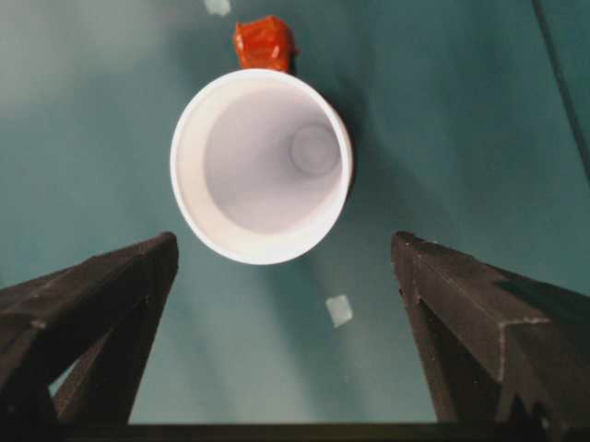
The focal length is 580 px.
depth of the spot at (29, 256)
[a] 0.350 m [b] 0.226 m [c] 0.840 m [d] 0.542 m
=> [a]
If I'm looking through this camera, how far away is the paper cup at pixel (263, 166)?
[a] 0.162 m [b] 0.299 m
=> [b]
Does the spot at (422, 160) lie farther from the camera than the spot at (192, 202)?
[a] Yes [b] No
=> [a]
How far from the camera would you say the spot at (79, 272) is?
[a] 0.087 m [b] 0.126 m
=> [a]
